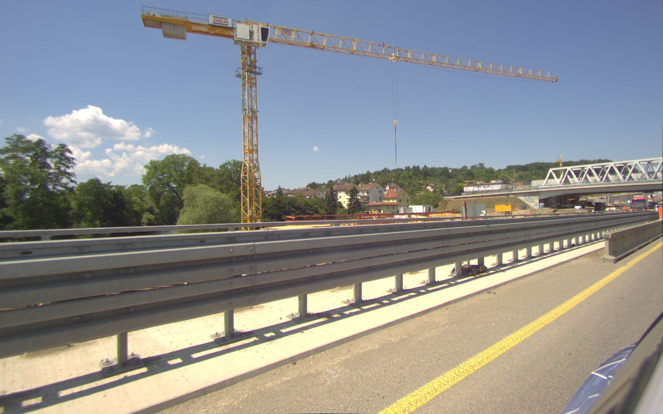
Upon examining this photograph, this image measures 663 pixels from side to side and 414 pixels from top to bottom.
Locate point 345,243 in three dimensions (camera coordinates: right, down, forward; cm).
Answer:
(24, 51, 448)

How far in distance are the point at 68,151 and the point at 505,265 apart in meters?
73.4

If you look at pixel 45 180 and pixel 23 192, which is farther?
pixel 45 180

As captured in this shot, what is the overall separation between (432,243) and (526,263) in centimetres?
415

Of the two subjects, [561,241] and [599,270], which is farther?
[561,241]

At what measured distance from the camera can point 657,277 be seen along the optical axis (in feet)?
23.3

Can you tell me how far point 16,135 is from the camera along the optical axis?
53.8 m

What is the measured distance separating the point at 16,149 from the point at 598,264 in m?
69.8

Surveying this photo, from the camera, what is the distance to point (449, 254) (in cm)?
625

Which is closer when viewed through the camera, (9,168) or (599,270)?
(599,270)

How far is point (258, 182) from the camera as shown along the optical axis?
1860 inches

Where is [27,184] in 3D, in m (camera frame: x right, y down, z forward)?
(-49.08, -2.99, 56.05)

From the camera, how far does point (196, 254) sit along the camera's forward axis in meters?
63.1

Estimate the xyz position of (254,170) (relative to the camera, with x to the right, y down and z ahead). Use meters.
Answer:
(-9.94, -4.33, 46.87)

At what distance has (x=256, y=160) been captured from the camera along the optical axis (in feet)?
155

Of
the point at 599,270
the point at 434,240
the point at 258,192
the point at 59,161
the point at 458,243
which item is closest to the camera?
the point at 434,240

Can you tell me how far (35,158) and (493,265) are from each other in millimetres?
70098

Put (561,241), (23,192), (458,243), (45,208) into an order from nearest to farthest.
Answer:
1. (458,243)
2. (561,241)
3. (23,192)
4. (45,208)

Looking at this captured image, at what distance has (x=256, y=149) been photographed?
47.3 metres

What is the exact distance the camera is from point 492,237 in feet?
24.0

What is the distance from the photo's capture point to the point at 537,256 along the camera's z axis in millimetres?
9372

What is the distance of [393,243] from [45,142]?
72936 mm

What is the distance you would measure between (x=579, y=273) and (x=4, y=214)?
6644 centimetres
